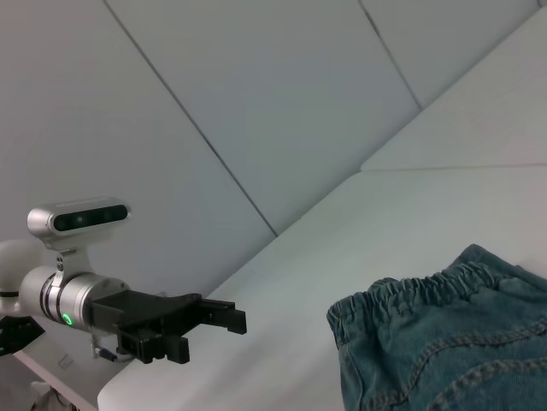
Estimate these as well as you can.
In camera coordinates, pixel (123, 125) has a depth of 83 cm.
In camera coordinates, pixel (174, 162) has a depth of 87 cm.
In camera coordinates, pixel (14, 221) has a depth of 78 cm.
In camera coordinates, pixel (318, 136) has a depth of 97 cm.
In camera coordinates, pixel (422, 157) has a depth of 83 cm.
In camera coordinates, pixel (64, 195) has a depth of 81 cm.
